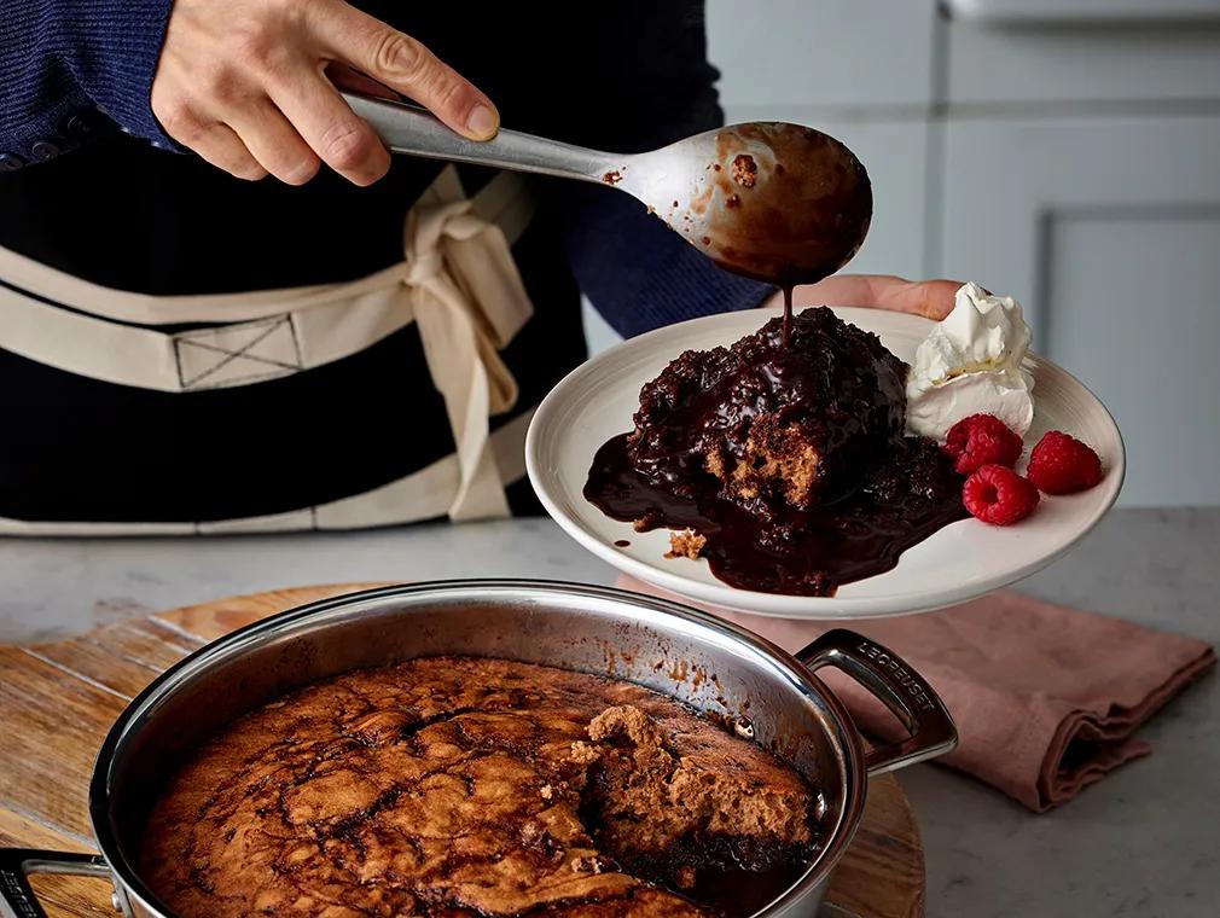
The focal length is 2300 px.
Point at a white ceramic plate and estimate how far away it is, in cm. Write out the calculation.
Location: (872, 596)
Opposite edges: (526, 449), (1102, 512)
Apparent size = √((1102 − 526)² + (512 − 449)²) = 579 px
Actual size ≈ 21.6 cm
Depth = focal length × actual size / apparent size = 2300 × 21.6 / 579 = 85.8 cm
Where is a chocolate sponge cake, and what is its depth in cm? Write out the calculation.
Location: (778, 458)
Opposite edges: (599, 454), (958, 476)
Apparent size = √((958 − 599)² + (476 − 454)²) = 360 px
Actual size ≈ 13.8 cm
Depth = focal length × actual size / apparent size = 2300 × 13.8 / 360 = 88.2 cm
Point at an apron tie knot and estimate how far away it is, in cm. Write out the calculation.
Location: (466, 335)
Opposite edges: (459, 191), (486, 515)
Apparent size = √((486 − 459)² + (515 − 191)²) = 325 px
Actual size ≈ 15.7 cm
Depth = focal length × actual size / apparent size = 2300 × 15.7 / 325 = 111.1 cm
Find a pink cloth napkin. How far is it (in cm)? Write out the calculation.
Location: (1018, 685)
Opposite edges: (619, 582), (1161, 704)
Apparent size = √((1161 − 619)² + (704 − 582)²) = 556 px
Actual size ≈ 22.1 cm
Depth = focal length × actual size / apparent size = 2300 × 22.1 / 556 = 91.4 cm
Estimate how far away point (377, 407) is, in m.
1.109
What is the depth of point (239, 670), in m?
0.851
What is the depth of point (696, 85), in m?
1.126
